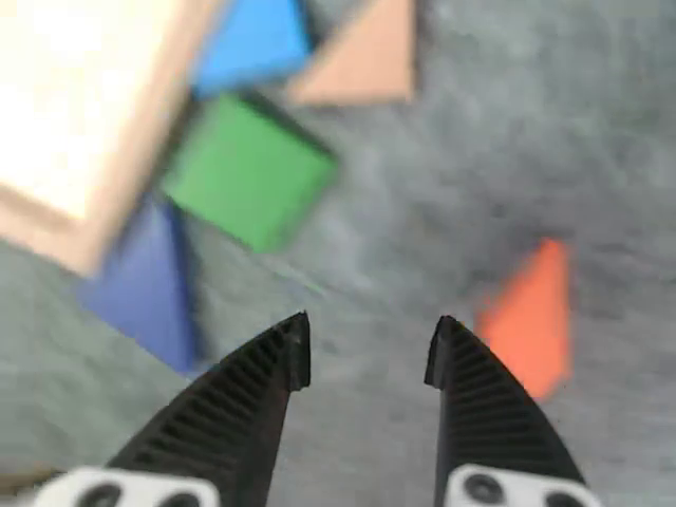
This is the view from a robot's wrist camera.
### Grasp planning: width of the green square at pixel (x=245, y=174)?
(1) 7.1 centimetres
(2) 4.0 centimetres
2

